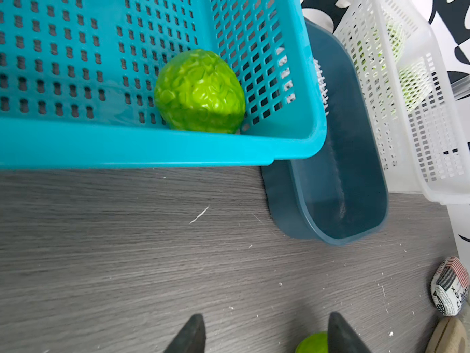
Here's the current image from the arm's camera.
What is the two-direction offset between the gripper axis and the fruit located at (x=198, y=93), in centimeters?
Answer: It's 5 centimeters left and 8 centimeters up in the gripper's frame.
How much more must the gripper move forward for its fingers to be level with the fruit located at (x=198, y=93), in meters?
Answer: 0.12 meters.
